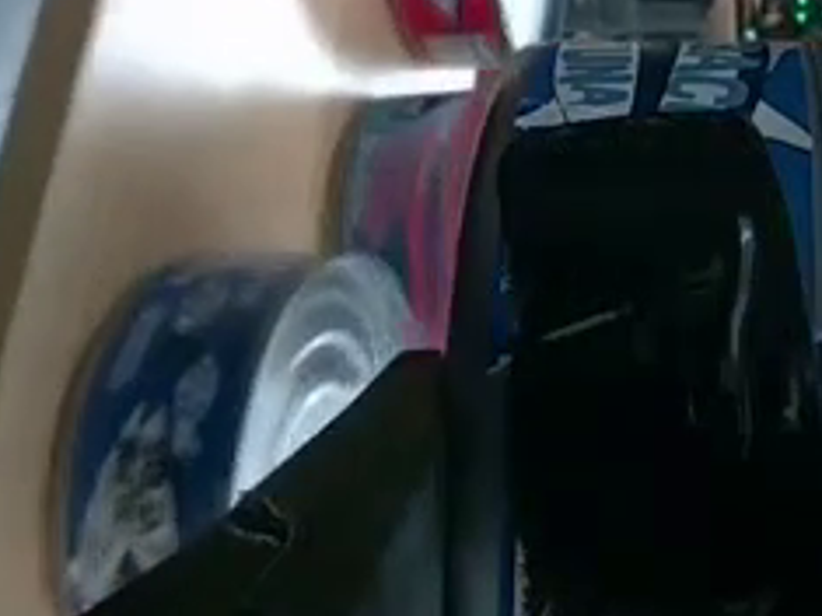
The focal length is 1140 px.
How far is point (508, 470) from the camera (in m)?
0.092
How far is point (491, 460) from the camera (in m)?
0.092
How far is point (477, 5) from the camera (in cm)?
31.1
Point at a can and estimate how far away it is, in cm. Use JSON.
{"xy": [243, 344], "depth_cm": 18.6}
